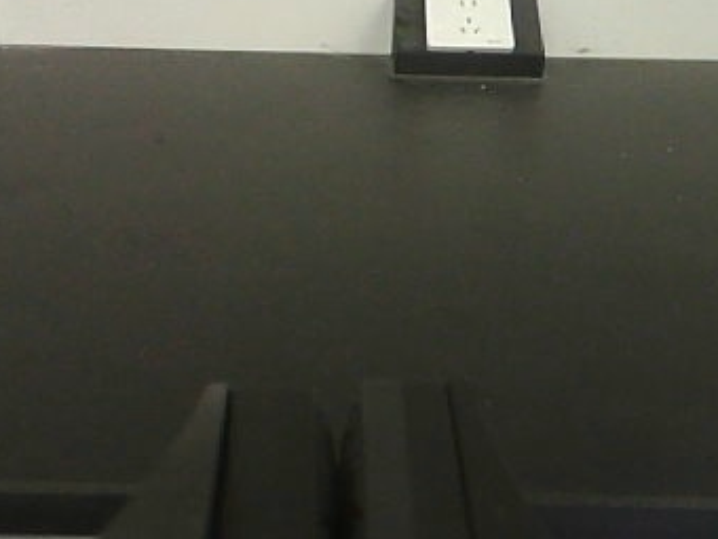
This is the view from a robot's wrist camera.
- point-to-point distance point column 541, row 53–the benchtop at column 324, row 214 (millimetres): 413
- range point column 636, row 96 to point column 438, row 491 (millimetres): 923
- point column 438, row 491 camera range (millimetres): 97
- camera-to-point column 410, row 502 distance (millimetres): 95
